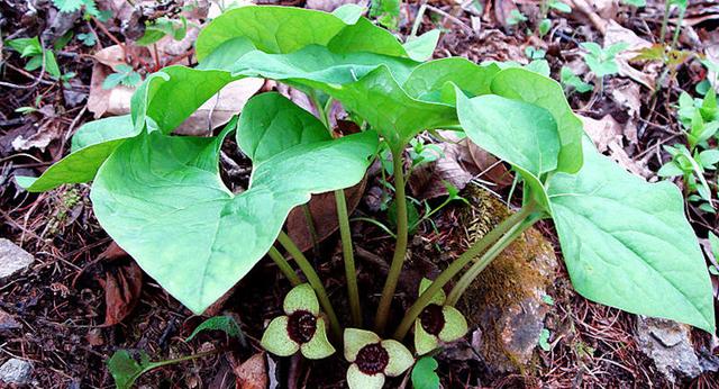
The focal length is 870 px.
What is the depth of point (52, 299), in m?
0.343
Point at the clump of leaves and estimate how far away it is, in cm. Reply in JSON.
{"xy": [697, 150], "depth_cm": 40.1}
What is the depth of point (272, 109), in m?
0.293
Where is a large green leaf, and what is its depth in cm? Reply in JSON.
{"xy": [201, 207], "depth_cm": 25.8}
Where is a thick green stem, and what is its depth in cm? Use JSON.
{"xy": [399, 240], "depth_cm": 30.8}
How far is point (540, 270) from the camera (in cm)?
35.2
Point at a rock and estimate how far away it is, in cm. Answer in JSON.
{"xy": [507, 289], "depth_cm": 34.3}
